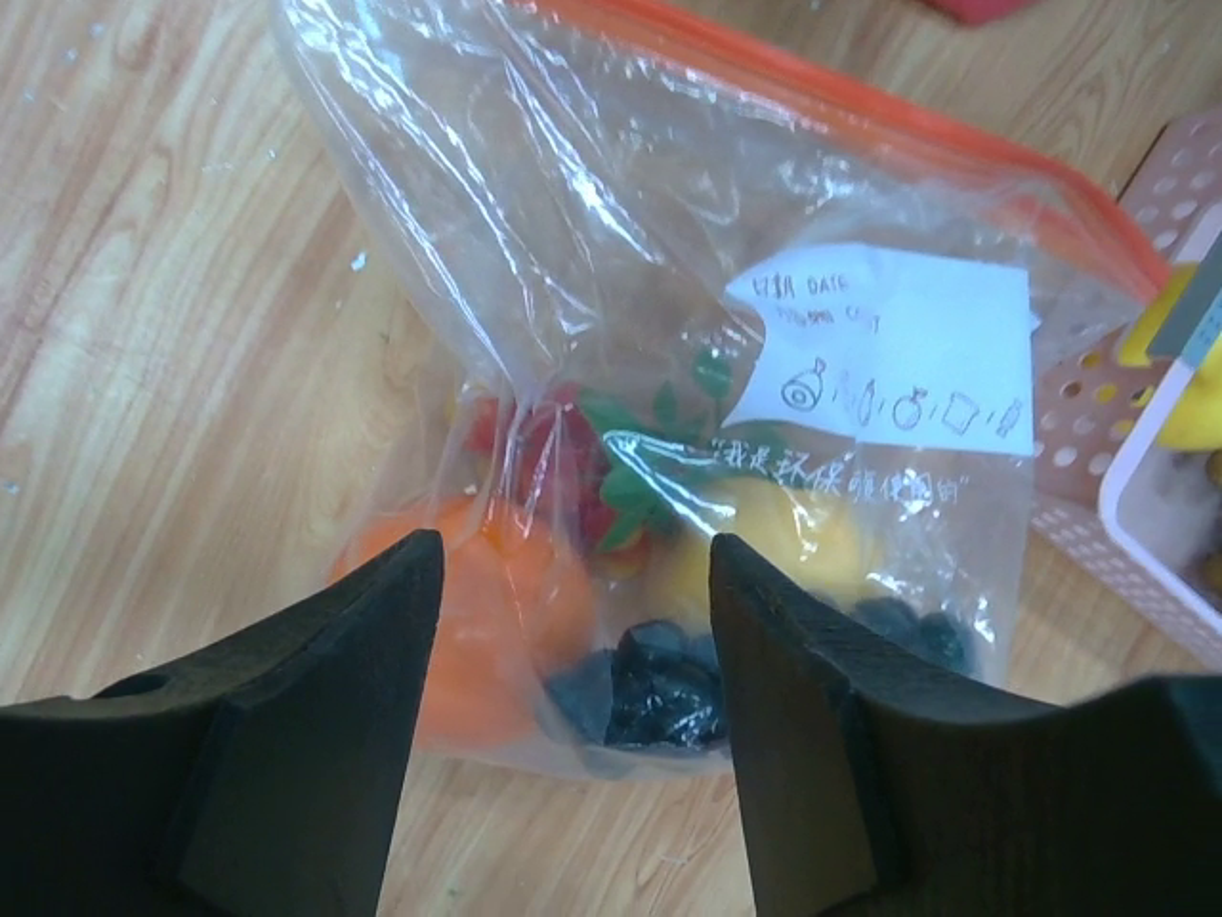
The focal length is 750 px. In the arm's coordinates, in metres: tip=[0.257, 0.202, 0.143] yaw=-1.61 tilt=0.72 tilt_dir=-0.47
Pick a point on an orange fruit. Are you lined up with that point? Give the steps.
Orange fruit: pixel (516, 625)
Spot straight below the gripper: (465, 435)
Offset right in the picture ~ 0.002 m
Offset up in the picture ~ -0.043 m
Picture right, in the arm's axes = (cos(yaw), sin(yaw)) = (cos(-1.61), sin(-1.61)) = (-0.039, -0.999)
Picture up, in the arm's axes = (-sin(yaw), cos(yaw)) = (0.999, -0.039)
Move = offset right * picture right + offset up * picture up = 0.002 * (-0.039, -0.999) + (-0.043) * (0.999, -0.039) = (-0.043, 0.000) m
Target = tip + move = (0.257, 0.202) + (-0.043, 0.000) = (0.214, 0.202) m
Length of the move = sqrt((-0.043)**2 + 0.000**2) = 0.043 m
Lined up (within 0.02 m)? 0.043 >= 0.02, so no
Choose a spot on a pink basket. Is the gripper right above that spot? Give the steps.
Pink basket: pixel (1104, 467)
Spot straight below the gripper: (465, 435)
Offset right in the picture ~ 0.220 m
Offset up in the picture ~ -0.012 m
Picture right, in the arm's axes = (cos(yaw), sin(yaw)) = (cos(-1.61), sin(-1.61)) = (-0.039, -0.999)
Picture up, in the arm's axes = (-sin(yaw), cos(yaw)) = (0.999, -0.039)
Move = offset right * picture right + offset up * picture up = 0.220 * (-0.039, -0.999) + (-0.012) * (0.999, -0.039) = (-0.021, -0.219) m
Target = tip + move = (0.257, 0.202) + (-0.021, -0.219) = (0.236, -0.017) m
Length of the move = sqrt((-0.021)**2 + (-0.219)**2) = 0.220 m
Lined up (within 0.02 m)? 0.220 >= 0.02, so no
